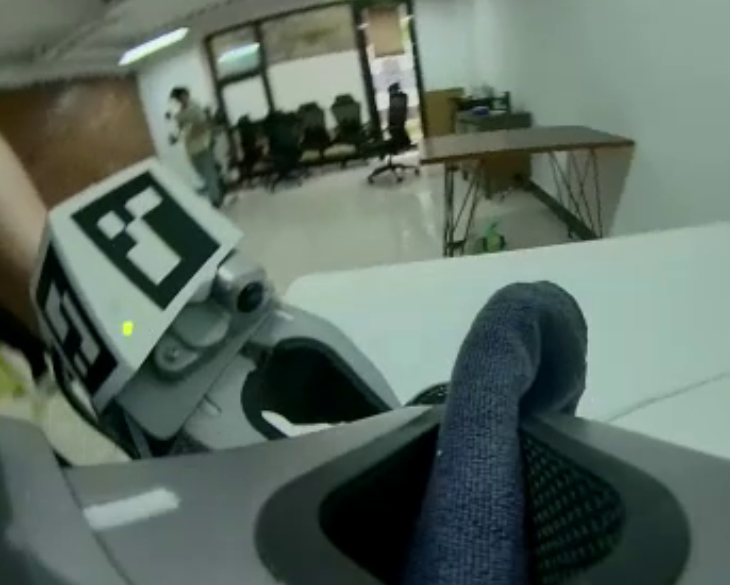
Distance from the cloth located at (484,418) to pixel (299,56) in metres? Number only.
5.24
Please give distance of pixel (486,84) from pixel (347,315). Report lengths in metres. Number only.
3.83
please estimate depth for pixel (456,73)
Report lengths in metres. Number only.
3.66
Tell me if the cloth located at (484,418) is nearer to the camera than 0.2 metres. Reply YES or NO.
YES
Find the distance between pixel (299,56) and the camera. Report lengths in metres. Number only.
4.02
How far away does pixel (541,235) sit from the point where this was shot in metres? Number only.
1.80
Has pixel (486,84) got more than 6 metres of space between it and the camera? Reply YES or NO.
NO
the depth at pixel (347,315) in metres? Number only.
0.42
